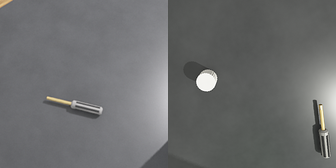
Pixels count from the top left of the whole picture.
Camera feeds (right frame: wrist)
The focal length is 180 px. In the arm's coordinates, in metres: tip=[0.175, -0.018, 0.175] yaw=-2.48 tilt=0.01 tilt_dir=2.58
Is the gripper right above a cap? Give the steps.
Cap: at (207, 80)
Where the gripper would land: (245, 60)
Gap right in the image ~ -0.066 m
Gap up in the image ~ -0.029 m
Image right, in the arm's axes = (cos(yaw), sin(yaw)) = (cos(-2.48), sin(-2.48)) = (-0.789, -0.614)
Image up, in the arm's axes = (-sin(yaw), cos(yaw)) = (0.614, -0.789)
Move = gap right * image right + gap up * image up = -0.066 * (-0.789, -0.614) + (-0.029) * (0.614, -0.789) = (0.034, 0.063) m
Goal = tip + move = (0.175, -0.018) + (0.034, 0.063) = (0.209, 0.045) m
Distance to move = sqrt(0.034**2 + 0.063**2) = 0.072 m
Lined up (within 0.02 m)? 0.072 >= 0.02, so no
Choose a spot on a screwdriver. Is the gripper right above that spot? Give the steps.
Screwdriver: at (323, 136)
Where the gripper would land: (245, 60)
Gap right in the image ~ 0.153 m
Gap up in the image ~ -0.149 m
Image right, in the arm's axes = (cos(yaw), sin(yaw)) = (cos(-2.48), sin(-2.48)) = (-0.789, -0.614)
Image up, in the arm's axes = (-sin(yaw), cos(yaw)) = (0.614, -0.789)
Move = gap right * image right + gap up * image up = 0.153 * (-0.789, -0.614) + (-0.149) * (0.614, -0.789) = (-0.212, 0.024) m
Goal = tip + move = (0.175, -0.018) + (-0.212, 0.024) = (-0.037, 0.006) m
Distance to move = sqrt((-0.212)**2 + 0.024**2) = 0.213 m
Lined up (within 0.02 m)? 0.213 >= 0.02, so no
